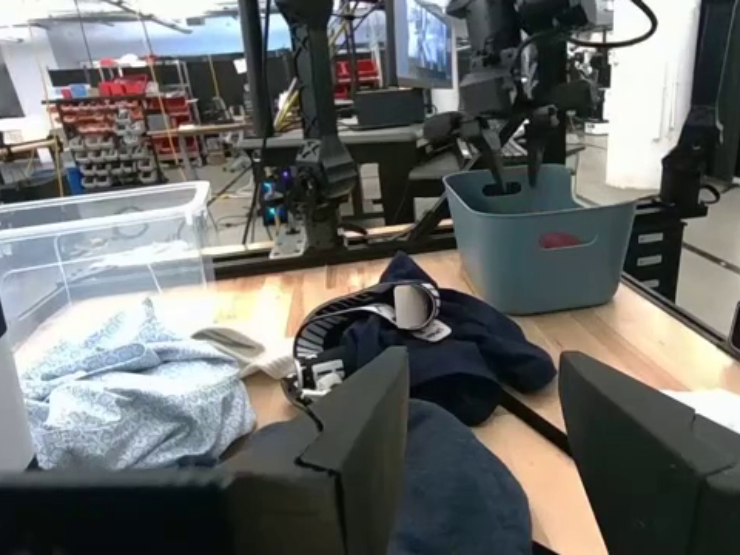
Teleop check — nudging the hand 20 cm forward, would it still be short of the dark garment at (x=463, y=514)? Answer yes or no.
no
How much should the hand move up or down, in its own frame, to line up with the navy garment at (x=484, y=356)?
down: 16.3 cm
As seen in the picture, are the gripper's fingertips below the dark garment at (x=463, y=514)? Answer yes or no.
no
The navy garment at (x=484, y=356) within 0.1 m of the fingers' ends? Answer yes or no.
no
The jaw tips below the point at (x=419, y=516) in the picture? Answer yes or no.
no
